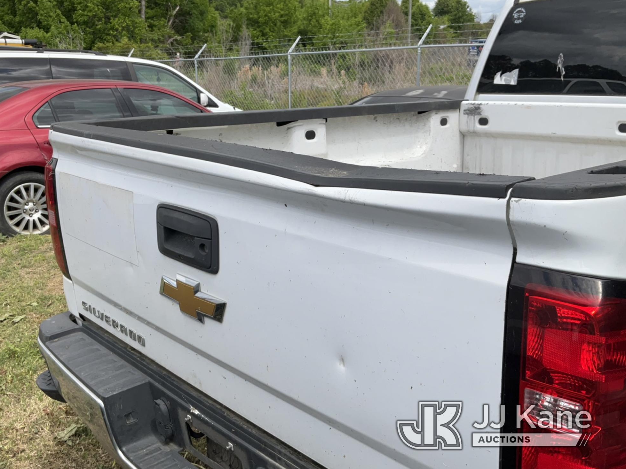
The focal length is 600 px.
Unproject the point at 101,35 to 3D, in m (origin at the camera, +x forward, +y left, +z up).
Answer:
(31.62, 11.11, 10.43)

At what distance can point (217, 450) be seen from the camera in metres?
1.98

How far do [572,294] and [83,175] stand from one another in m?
1.83

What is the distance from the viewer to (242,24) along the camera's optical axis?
135 feet

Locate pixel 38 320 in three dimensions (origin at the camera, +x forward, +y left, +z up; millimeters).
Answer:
(4525, 2057, -649)

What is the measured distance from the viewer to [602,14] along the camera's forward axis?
3.24m

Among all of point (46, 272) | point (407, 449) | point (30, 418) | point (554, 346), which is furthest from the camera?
point (46, 272)

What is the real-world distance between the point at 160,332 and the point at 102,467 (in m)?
1.28

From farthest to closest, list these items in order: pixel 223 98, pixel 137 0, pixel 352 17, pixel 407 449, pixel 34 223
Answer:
pixel 352 17 → pixel 137 0 → pixel 223 98 → pixel 34 223 → pixel 407 449

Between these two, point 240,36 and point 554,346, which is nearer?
point 554,346

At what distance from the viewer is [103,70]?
8.61 m

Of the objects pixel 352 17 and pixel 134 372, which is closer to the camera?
pixel 134 372

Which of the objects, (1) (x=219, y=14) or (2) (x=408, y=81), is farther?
(1) (x=219, y=14)

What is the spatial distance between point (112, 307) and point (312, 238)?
1.21 metres

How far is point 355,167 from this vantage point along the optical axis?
1.52m

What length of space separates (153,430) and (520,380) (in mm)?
1442

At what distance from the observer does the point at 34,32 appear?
28.4m

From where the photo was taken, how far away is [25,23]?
32366 millimetres

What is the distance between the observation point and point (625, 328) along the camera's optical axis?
108cm

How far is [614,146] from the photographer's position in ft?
10.00

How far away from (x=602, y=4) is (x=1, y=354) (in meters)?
4.21

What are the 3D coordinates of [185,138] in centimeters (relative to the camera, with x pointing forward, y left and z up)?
(200, 43, 32)

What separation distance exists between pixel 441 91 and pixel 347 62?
8034mm
